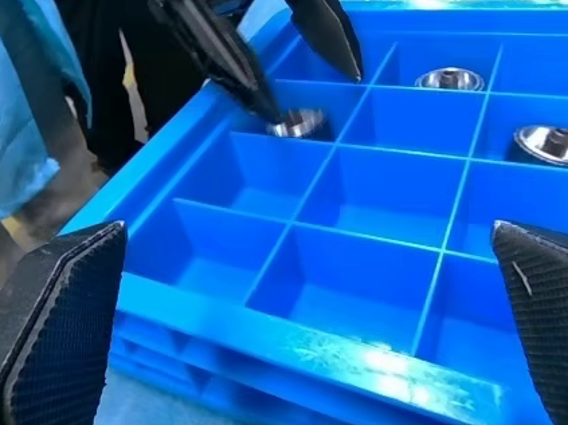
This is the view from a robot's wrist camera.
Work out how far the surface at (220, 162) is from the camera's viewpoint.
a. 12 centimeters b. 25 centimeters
b
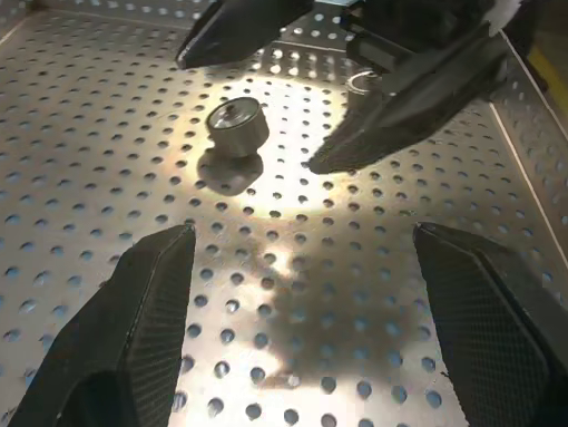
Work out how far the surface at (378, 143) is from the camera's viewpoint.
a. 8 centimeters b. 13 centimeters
b
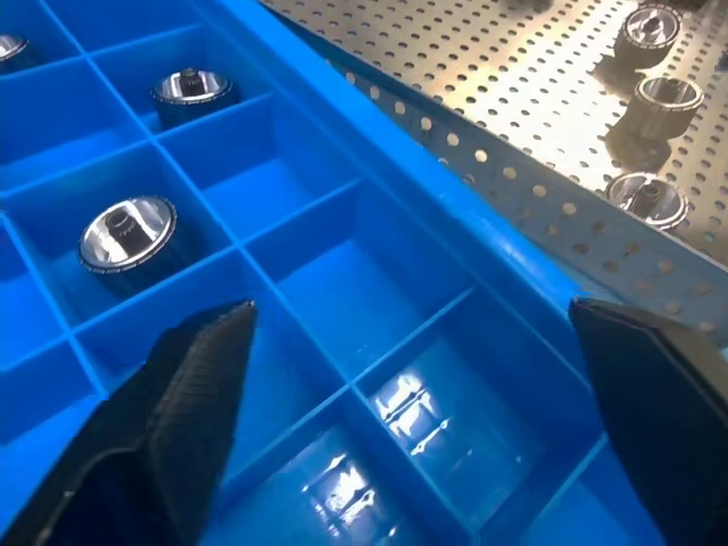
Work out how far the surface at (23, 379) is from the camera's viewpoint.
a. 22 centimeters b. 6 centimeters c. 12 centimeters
c
